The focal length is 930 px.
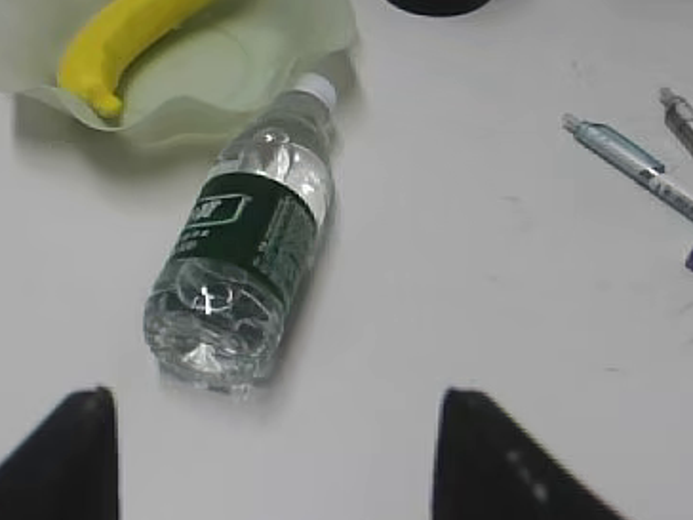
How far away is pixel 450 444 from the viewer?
4.37 inches

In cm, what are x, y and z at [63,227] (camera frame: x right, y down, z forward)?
(-14.5, -1.6, 46.9)

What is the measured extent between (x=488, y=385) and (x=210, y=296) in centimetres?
13.1

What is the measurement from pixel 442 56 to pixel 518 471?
0.49m

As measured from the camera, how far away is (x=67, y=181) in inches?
19.32

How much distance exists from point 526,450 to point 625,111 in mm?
472

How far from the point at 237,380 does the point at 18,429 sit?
0.10 metres

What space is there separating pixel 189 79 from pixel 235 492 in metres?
0.26

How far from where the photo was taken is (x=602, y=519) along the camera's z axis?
9.1 centimetres

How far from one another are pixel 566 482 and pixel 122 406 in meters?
0.33

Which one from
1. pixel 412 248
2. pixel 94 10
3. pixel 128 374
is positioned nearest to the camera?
pixel 128 374

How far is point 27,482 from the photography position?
0.298 feet

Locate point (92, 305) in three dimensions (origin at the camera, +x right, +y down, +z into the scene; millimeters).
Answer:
(-121, 22, 440)

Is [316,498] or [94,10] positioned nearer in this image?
[316,498]

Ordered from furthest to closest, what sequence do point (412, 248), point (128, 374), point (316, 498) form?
point (412, 248)
point (128, 374)
point (316, 498)

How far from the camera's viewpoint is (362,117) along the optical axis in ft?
1.75

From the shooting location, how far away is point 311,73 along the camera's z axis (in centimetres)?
48.6

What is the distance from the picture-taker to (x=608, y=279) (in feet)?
1.53

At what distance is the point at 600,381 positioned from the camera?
42.8 cm

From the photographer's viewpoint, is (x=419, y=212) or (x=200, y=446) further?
(x=419, y=212)

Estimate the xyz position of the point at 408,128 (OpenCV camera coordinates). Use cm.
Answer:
(3.5, -7.4, 52.8)

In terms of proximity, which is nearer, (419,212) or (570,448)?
(570,448)

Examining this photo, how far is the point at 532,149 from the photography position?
0.52 meters
